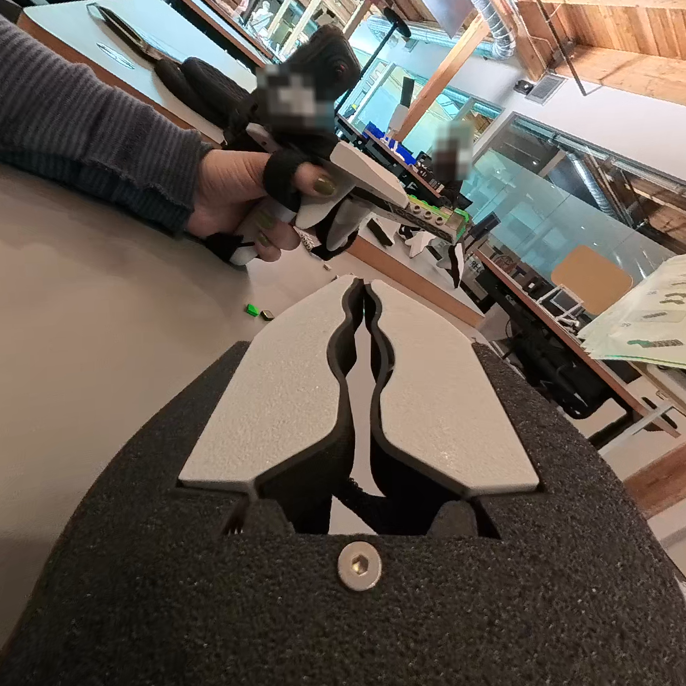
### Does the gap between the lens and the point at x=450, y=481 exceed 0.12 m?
No.

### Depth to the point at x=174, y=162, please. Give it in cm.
The depth is 24.0 cm.

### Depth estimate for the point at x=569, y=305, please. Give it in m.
I'd estimate 1.809 m.

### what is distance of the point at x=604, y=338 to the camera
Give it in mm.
Approximately 413 mm.

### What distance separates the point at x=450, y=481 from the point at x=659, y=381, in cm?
It's about 44.1 cm.

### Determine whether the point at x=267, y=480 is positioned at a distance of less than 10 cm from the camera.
Yes.

